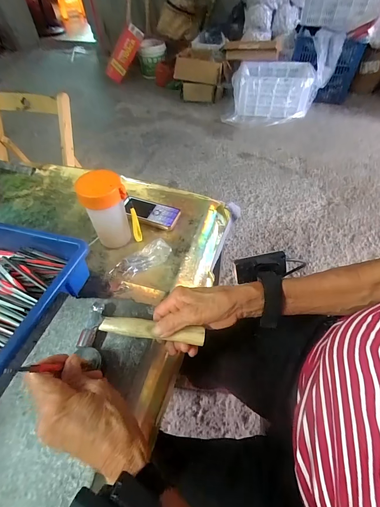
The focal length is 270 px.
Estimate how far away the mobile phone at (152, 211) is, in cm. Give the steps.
Edges: (124, 205), (177, 220)
Physical size across the line of sight ≈ 11.3 cm
Size in the image = √((177 − 124)² + (220 − 205)²) = 55 px
Depth = focal length × physical size / size in the image = 270 × 11.3 / 55 = 55.5 cm
